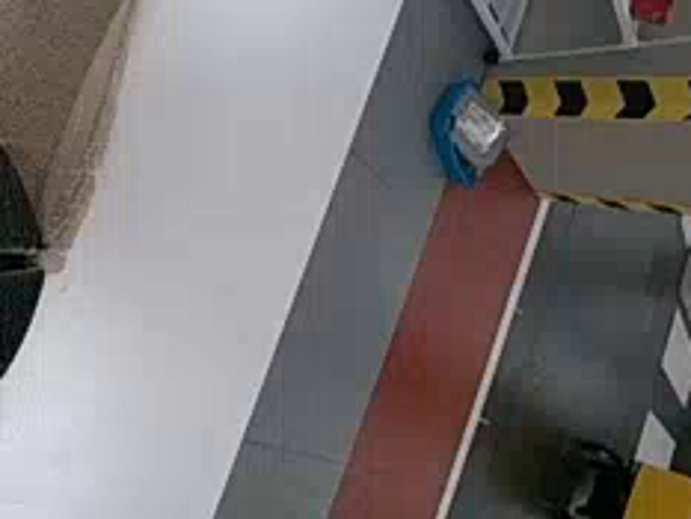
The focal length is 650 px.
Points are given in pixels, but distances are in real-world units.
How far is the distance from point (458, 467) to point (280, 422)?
1.316m

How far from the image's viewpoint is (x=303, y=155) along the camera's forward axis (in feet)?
1.298

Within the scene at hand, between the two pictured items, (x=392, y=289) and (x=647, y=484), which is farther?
(x=647, y=484)

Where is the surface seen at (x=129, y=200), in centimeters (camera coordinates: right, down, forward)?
(-10.4, -2.9, 29.9)

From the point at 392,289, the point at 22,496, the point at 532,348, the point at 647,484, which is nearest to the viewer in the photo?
the point at 22,496

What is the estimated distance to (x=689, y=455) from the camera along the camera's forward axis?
329.79 inches

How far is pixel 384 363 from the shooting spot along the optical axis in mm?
2142

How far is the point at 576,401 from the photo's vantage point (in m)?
4.086

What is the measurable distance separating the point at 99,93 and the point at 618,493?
178.43 inches

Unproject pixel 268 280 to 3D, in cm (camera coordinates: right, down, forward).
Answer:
(-4.8, 1.3, 38.9)

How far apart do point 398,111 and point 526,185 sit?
1096 mm

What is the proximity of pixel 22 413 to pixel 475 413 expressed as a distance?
2749mm

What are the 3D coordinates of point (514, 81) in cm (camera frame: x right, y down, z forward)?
(55.2, -59.4, 223.6)

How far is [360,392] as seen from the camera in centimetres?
205.8

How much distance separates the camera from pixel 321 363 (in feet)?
6.085

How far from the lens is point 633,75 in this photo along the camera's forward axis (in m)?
2.048

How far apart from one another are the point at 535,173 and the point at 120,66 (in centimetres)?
259.4

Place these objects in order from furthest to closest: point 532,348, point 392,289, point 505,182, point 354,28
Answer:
point 532,348 > point 505,182 > point 392,289 > point 354,28

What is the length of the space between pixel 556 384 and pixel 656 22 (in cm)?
225.3

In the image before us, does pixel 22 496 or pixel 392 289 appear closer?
pixel 22 496

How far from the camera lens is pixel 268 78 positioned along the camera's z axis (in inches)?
14.23

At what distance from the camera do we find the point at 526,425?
3428mm

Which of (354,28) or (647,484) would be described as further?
(647,484)
